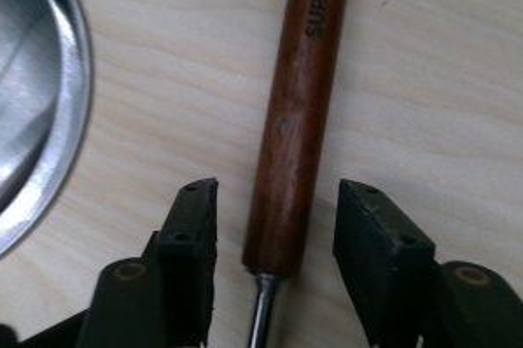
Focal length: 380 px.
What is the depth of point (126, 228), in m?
0.126
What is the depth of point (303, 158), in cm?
10.7
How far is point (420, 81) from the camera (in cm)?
12.0
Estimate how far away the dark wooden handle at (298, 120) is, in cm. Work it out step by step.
True size ≈ 1.6 cm
Endpoints: (267, 115), (324, 125)
Apparent size = √((324 − 267)² + (125 − 115)²) = 58 px
Depth = focal length × true size ÷ apparent size = 380 × 1.6 ÷ 58 = 10.5 cm
